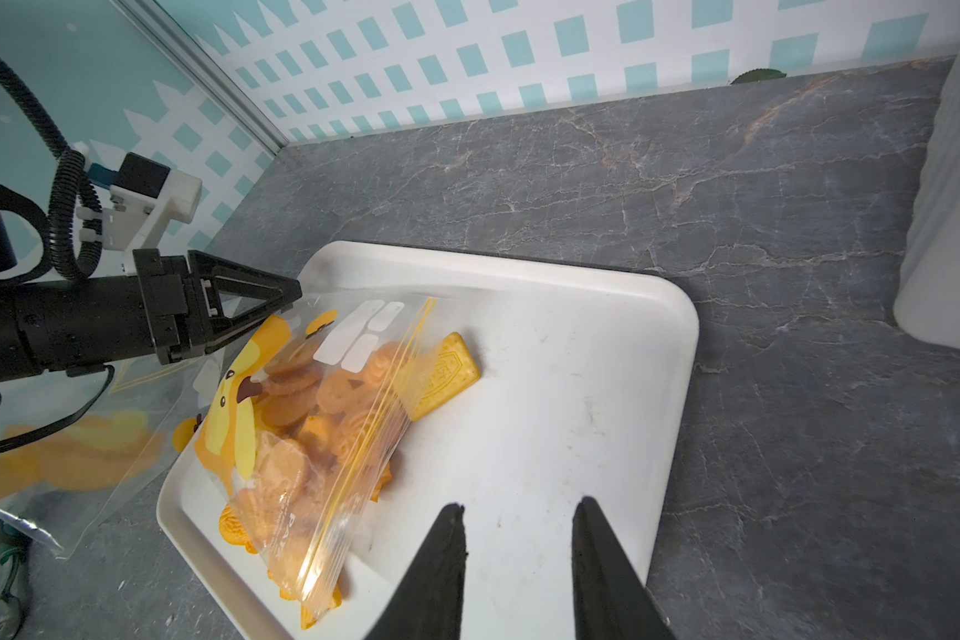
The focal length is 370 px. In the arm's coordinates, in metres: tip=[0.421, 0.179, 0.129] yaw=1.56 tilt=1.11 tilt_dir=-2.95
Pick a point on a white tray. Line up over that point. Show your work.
White tray: pixel (561, 429)
Where the gripper would land: (603, 566)
Error right in the image ≈ -0.016 m
Error up in the image ≈ 0.065 m
Image right, in the arm's axes = (cos(yaw), sin(yaw)) = (cos(1.56), sin(1.56)) = (0.011, 1.000)
Image up, in the arm's axes = (-sin(yaw), cos(yaw)) = (-1.000, 0.011)
Move = error right × image right + error up × image up = -0.016 × (0.011, 1.000) + 0.065 × (-1.000, 0.011) = (-0.065, -0.015) m
Target = tip + move = (0.421, 0.179) + (-0.065, -0.015) = (0.356, 0.164) m
Distance to move = √((-0.065)² + (-0.015)²) = 0.067 m
Lined up already (within 0.02 m)? 0.067 ≥ 0.02, so no
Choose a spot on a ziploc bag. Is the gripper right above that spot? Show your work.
Ziploc bag: pixel (307, 422)
Where the gripper would land: (603, 566)
Error right in the image ≈ -0.171 m
Error up in the image ≈ 0.073 m
Image right, in the arm's axes = (cos(yaw), sin(yaw)) = (cos(1.56), sin(1.56)) = (0.011, 1.000)
Image up, in the arm's axes = (-sin(yaw), cos(yaw)) = (-1.000, 0.011)
Move = error right × image right + error up × image up = -0.171 × (0.011, 1.000) + 0.073 × (-1.000, 0.011) = (-0.075, -0.170) m
Target = tip + move = (0.421, 0.179) + (-0.075, -0.170) = (0.346, 0.009) m
Distance to move = √((-0.075)² + (-0.170)²) = 0.186 m
Lined up (within 0.02 m)? 0.186 ≥ 0.02, so no
